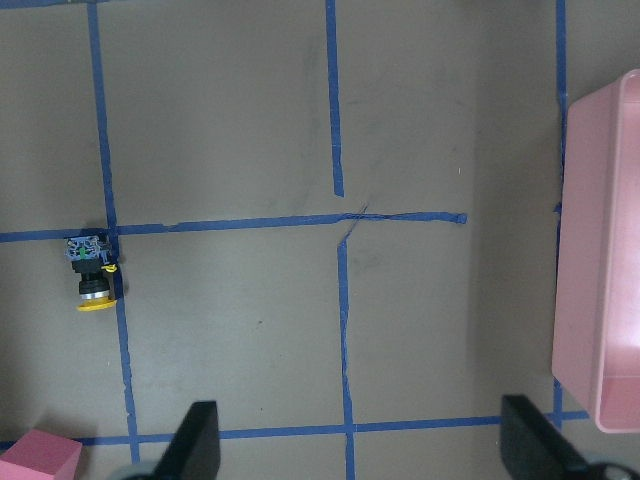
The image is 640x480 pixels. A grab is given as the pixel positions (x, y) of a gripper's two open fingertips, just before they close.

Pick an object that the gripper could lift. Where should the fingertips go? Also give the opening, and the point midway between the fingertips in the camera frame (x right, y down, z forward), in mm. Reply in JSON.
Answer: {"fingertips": [[88, 228], [107, 310]], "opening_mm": 89, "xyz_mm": [-236, 30, 491]}

